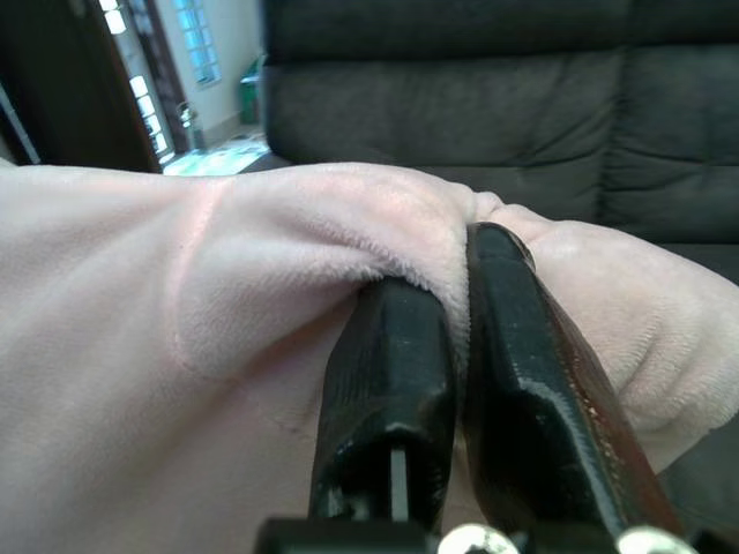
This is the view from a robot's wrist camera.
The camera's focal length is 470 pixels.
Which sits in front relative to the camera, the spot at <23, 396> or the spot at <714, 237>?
the spot at <23, 396>
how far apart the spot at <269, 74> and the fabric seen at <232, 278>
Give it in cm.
approximately 100 centimetres
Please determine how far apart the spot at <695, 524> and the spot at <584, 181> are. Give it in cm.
approximately 59 centimetres
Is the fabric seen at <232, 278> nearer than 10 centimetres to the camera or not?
yes
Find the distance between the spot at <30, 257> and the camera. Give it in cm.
approximately 11 centimetres
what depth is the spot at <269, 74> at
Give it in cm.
approximately 98 centimetres
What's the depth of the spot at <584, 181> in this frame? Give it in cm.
approximately 87 centimetres
